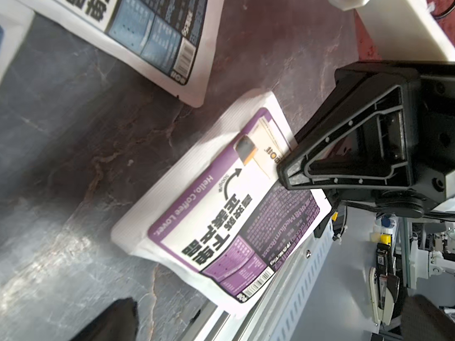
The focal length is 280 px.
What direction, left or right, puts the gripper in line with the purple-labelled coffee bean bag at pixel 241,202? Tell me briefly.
Should be left.

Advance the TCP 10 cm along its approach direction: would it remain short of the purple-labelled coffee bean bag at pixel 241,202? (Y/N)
N

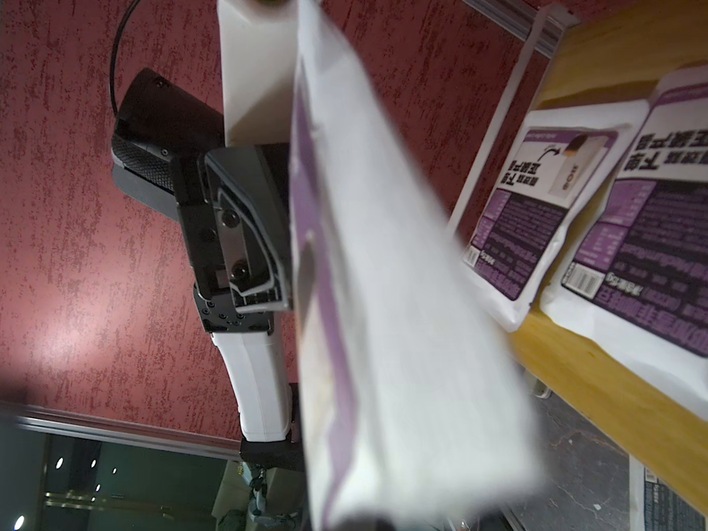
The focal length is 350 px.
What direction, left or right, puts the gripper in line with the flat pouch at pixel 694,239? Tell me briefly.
Should be right.

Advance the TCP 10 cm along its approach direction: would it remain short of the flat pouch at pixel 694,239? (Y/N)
N

